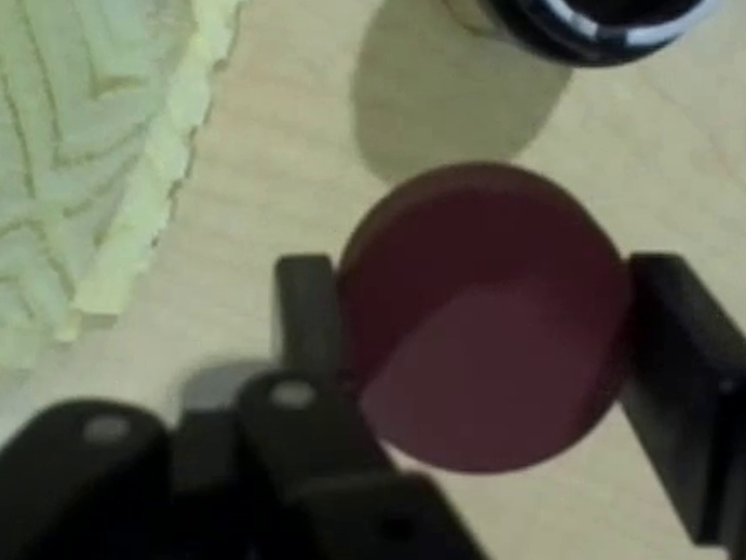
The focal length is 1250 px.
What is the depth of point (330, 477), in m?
0.11
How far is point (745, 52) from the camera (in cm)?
29.5
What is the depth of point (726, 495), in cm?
13.7
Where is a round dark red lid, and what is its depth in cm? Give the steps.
Pixel: (485, 289)
Endpoints: (485, 164), (485, 472)
Size in pixels = 472 - 164 = 308 px
True size ≈ 4.0 cm
Distance from the camera = focal length · true size / size in pixels = 1250 · 4.0 / 308 = 16.2 cm
